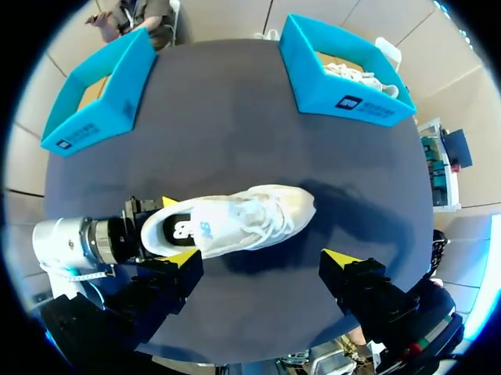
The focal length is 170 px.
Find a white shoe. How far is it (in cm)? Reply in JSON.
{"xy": [258, 218], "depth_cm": 22.2}
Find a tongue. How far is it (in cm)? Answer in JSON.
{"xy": [218, 220], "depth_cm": 20.5}
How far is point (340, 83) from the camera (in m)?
0.239
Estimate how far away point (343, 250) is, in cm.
33.7
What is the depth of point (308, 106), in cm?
32.9
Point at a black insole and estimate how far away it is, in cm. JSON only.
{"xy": [176, 226], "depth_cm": 24.9}
